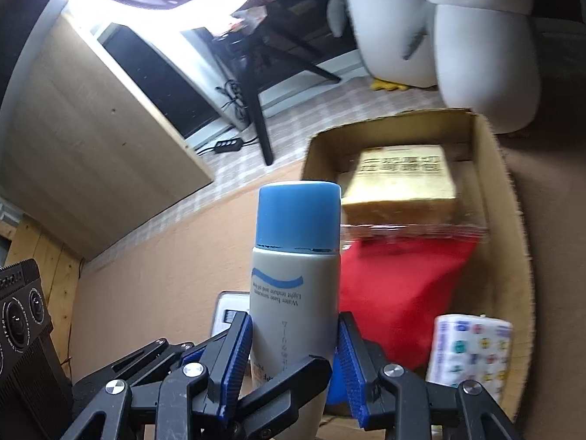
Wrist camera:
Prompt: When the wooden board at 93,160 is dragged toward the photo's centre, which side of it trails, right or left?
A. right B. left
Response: B

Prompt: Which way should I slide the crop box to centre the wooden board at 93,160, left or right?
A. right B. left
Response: B

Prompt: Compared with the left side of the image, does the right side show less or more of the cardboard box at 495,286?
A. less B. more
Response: B

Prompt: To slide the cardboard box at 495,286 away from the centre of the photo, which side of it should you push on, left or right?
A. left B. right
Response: A

